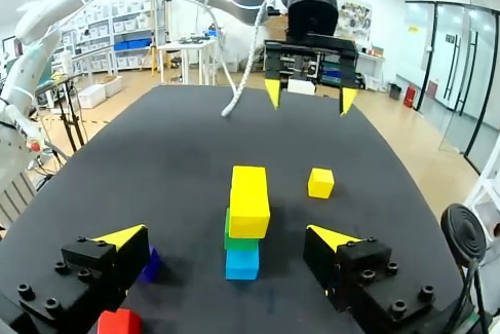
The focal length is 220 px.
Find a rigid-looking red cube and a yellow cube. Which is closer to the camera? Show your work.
Rigid-looking red cube: pixel (123, 324), depth ≈ 11.6 cm
Yellow cube: pixel (320, 183), depth ≈ 28.2 cm
Depths: 11.6 < 28.2
Closer to the camera: rigid-looking red cube
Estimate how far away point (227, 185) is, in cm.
31.0
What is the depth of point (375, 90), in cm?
379.4
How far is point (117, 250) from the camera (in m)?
0.074
